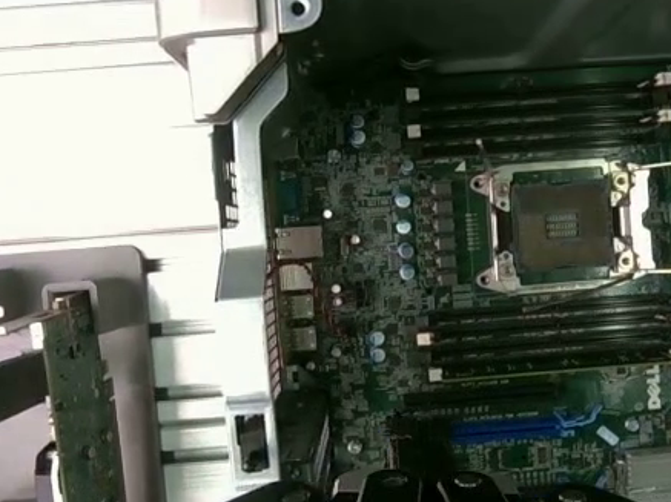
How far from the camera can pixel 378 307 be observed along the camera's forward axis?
0.351m

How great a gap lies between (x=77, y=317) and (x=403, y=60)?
8.60 inches

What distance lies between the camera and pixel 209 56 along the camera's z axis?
0.207 m

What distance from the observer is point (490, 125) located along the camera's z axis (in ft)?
1.129

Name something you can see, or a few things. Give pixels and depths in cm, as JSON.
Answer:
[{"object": "motherboard", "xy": [571, 340], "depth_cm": 34.2}, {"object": "open CPU socket", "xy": [556, 227], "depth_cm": 34.2}]

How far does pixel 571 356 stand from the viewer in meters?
0.342

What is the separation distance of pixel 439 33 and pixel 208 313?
213 mm

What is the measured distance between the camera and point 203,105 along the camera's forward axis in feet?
0.687

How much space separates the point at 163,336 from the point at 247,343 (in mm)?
193

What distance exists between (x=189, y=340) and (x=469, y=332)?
0.170 meters

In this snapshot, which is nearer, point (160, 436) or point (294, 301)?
point (294, 301)

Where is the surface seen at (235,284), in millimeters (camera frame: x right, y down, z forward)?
(-34, 12, 210)

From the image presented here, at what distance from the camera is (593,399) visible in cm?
34.4

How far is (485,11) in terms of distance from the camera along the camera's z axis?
25.0 centimetres

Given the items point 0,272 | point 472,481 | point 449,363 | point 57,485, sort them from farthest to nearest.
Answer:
point 0,272
point 449,363
point 57,485
point 472,481

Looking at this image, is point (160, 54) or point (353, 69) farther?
point (160, 54)

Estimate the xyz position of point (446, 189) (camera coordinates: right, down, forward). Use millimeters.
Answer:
(63, -35, 342)

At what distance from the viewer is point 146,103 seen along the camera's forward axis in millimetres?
377
